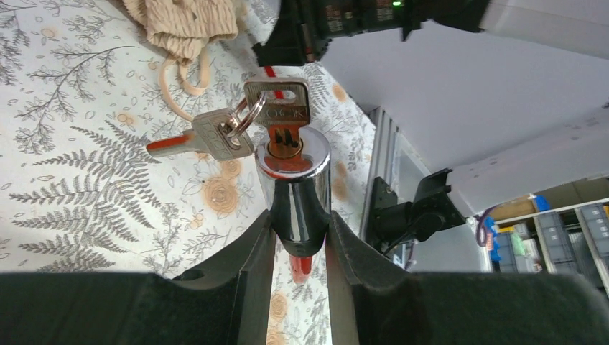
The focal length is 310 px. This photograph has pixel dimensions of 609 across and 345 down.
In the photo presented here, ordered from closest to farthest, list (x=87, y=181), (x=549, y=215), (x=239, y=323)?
(x=239, y=323), (x=87, y=181), (x=549, y=215)

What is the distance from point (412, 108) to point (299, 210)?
2.225 feet

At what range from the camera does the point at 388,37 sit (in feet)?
2.001

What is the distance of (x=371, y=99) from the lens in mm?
726

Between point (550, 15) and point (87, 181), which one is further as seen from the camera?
point (550, 15)

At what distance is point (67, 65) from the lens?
27.8 cm

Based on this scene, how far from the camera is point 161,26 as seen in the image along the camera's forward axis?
33.1 cm

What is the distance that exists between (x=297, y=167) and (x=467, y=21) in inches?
12.05

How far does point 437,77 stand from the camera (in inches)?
25.60

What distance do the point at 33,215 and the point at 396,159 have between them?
0.624 meters

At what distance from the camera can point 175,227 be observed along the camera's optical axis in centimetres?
29.9

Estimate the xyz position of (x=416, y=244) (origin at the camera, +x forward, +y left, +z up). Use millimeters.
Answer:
(627, -226, -140)

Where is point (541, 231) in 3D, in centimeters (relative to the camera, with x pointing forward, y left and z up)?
(349.1, -269.7, -63.2)

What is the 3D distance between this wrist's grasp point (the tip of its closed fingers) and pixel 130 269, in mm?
194

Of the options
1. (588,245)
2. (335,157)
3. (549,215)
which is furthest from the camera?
(549,215)

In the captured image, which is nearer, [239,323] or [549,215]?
[239,323]

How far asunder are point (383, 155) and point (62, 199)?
551mm

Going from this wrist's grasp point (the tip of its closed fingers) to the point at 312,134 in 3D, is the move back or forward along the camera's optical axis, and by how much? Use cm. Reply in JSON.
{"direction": "back", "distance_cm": 3.5}

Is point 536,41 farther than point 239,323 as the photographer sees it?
Yes

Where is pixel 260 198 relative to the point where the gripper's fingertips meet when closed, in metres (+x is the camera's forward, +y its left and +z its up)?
(0.236, 0.055, -0.010)

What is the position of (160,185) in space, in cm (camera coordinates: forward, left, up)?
(30.2, 14.3, -1.0)

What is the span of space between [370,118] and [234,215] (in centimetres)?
48.5

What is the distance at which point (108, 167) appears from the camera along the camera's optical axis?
27.4 cm

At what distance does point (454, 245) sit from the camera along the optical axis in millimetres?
769

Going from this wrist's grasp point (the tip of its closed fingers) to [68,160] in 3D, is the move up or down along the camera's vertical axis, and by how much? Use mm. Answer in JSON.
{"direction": "up", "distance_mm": 31}

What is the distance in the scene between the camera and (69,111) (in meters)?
0.267

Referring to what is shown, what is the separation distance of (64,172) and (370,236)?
418 millimetres
